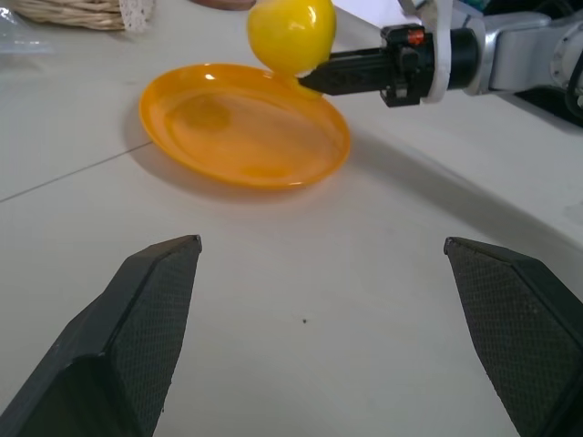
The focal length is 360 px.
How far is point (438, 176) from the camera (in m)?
0.381
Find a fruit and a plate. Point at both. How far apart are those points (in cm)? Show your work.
Fruit: at (291, 32), depth ≈ 24.6 cm
Plate: at (227, 136), depth ≈ 33.4 cm
Offset in the image plane ≈ 7.9 cm
Depth offset = 33.4 − 24.6 = 8.8 cm
Straight-line distance = √(offset in the image plane² + depth offset²) = √(7.9² + 8.8²) = 11.8 cm
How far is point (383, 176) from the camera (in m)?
0.359
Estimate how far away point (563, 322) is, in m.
0.062
